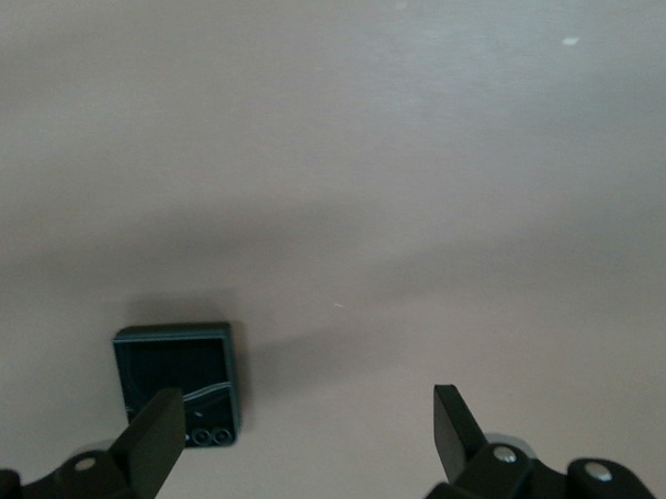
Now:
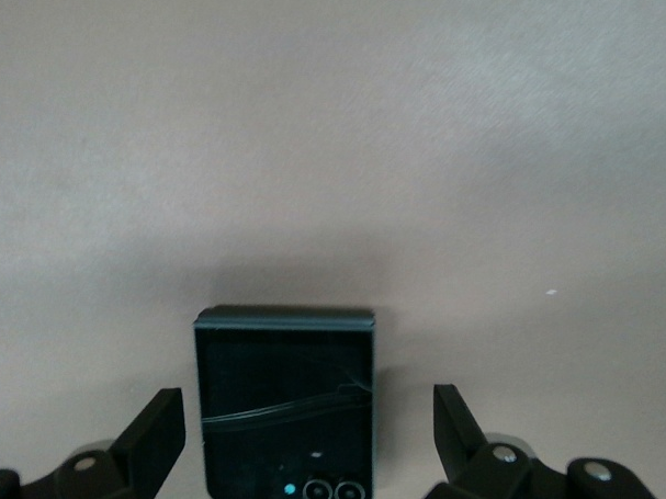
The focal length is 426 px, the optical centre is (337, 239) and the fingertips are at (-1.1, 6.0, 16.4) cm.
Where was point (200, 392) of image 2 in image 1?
[121, 384]
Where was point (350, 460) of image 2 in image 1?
[221, 415]
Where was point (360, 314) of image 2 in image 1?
[219, 326]
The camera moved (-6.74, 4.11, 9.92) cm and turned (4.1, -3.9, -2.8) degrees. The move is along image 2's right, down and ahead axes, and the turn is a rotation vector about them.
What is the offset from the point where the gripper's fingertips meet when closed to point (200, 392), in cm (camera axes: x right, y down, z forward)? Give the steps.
Match in image 1: (121, 384)
Lens distortion: small
Without the rotation = (121, 384) rotated by (-4.1, 3.9, 2.8) degrees = (144, 403)
Parallax in x = 144 - 200 = -56 px
Pixels from centre = 144 - 337 = -193 px
Depth = (focal length * move right - pixels from centre * move ahead) / parallax = (426 * (-6.74) - (-193) * 9.92) / (-56) = (-2871.24 - (-1914.56)) / (-56) = -956.68 / (-56) = 17.1 cm
Right of the camera = (x - centre x) * depth / focal length = (200 - 337) * 17.1 / 426 = -5.5 cm
Down from the camera = (y - centre y) * depth / focal length = (392 - 239) * 17.1 / 426 = 6.1 cm
Offset = (right, down, depth) - fingertips = (-5.5, 6.1, 17.1) - (-1.1, 6.0, 16.4) = (-4.4, 0.1, 0.7) cm
If I closed now, would that point be between the fingertips? maybe
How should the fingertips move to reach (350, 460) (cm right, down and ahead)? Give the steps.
Match in image 1: (221, 415)
Lens distortion: small
Without the rotation = (221, 415) rotated by (-4.1, 3.9, 2.8) degrees = (239, 443)
Parallax in x = 239 - 350 = -111 px
Pixels from centre = 239 - 337 = -98 px
Depth = (focal length * move right - pixels from centre * move ahead) / parallax = (426 * (-6.74) - (-98) * 9.92) / (-111) = (-2871.24 - (-972.16)) / (-111) = -1899.08 / (-111) = 17.1 cm
Right of the camera = (x - centre x) * depth / focal length = (350 - 337) * 17.1 / 426 = 0.5 cm
Down from the camera = (y - centre y) * depth / focal length = (460 - 239) * 17.1 / 426 = 8.9 cm
Offset = (right, down, depth) - fingertips = (0.5, 8.9, 17.1) - (-1.1, 6.0, 16.4) = (1.6, 2.9, 0.7) cm
If I closed now, would that point be between the fingertips? no
